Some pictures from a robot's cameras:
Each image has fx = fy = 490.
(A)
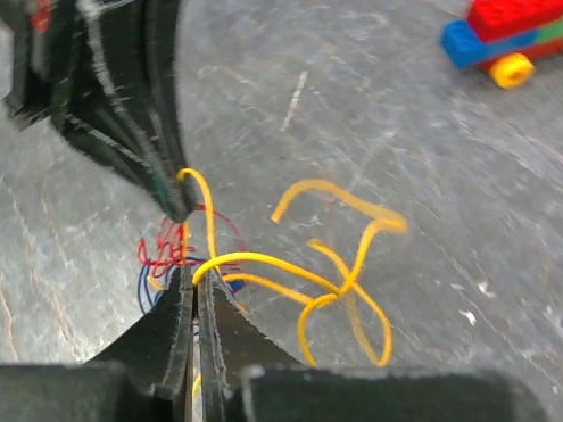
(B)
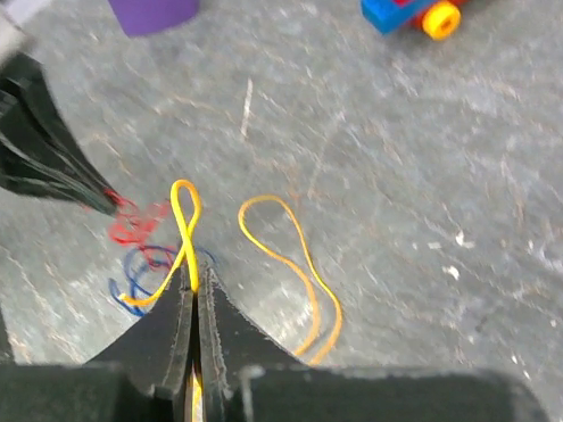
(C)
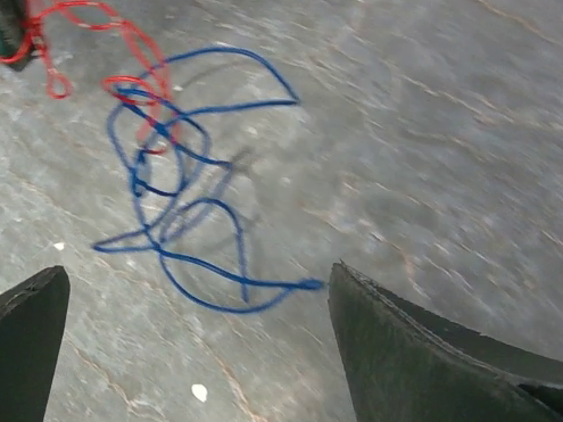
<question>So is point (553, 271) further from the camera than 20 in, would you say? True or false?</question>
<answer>false</answer>
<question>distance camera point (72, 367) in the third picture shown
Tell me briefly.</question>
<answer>Estimated at 8.9 in.</answer>
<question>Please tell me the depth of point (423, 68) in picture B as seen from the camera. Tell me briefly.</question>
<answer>Depth: 17.2 in.</answer>
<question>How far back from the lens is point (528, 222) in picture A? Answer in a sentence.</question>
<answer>I'd say 15.7 in.</answer>
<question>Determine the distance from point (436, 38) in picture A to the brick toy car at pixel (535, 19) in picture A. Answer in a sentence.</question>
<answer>The distance is about 3.5 in.</answer>
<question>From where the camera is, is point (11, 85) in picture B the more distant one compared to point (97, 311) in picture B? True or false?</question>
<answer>false</answer>
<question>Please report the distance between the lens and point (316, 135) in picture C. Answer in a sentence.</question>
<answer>The depth is 8.2 in.</answer>
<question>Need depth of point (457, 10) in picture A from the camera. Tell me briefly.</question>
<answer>Somewhere near 19.6 in.</answer>
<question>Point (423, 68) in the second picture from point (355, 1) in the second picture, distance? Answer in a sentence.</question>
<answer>They're about 4.2 in apart.</answer>
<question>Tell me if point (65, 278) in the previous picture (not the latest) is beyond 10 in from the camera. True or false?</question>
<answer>true</answer>
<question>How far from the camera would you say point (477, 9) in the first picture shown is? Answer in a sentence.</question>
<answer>Point (477, 9) in the first picture shown sits about 16.0 in away.</answer>
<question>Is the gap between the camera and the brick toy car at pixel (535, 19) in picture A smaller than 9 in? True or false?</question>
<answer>false</answer>
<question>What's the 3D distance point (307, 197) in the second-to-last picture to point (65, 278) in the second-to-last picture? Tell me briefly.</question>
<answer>roughly 9.5 in</answer>
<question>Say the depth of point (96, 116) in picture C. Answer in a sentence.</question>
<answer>The camera is 9.0 in from point (96, 116) in picture C.</answer>
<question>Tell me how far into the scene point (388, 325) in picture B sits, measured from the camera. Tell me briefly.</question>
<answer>14.1 in.</answer>
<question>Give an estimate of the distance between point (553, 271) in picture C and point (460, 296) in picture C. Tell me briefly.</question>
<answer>Around 1.2 in.</answer>
